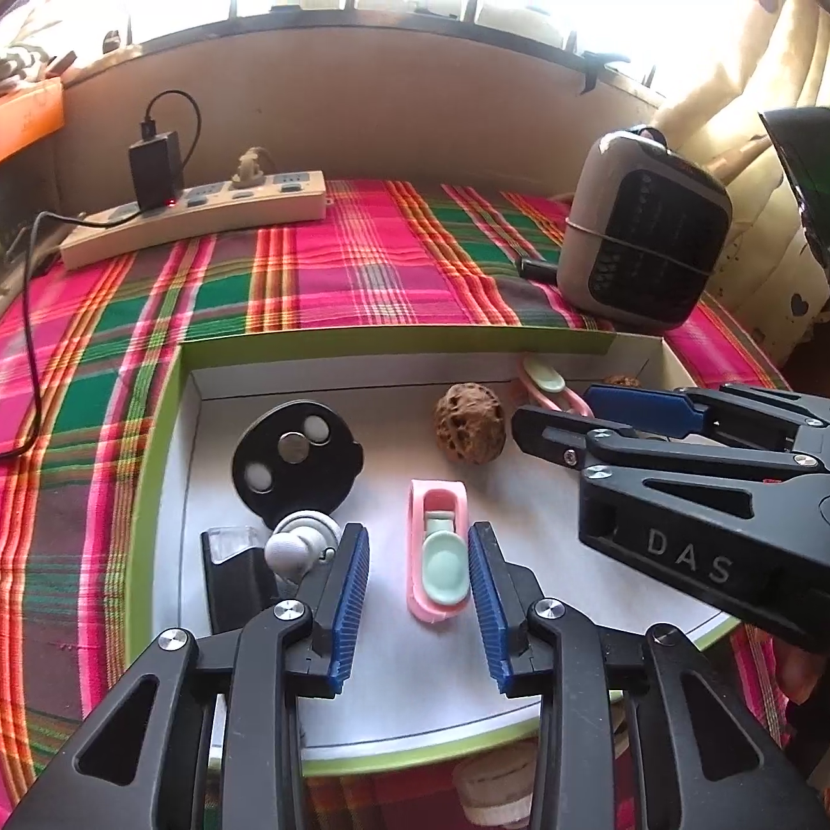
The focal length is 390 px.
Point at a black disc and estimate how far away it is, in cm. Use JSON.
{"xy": [297, 459], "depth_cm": 12.3}
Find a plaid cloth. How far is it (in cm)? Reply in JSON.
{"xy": [116, 321], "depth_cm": 18.9}
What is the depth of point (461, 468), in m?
0.158
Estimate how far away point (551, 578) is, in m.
0.134
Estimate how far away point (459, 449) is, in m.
0.148
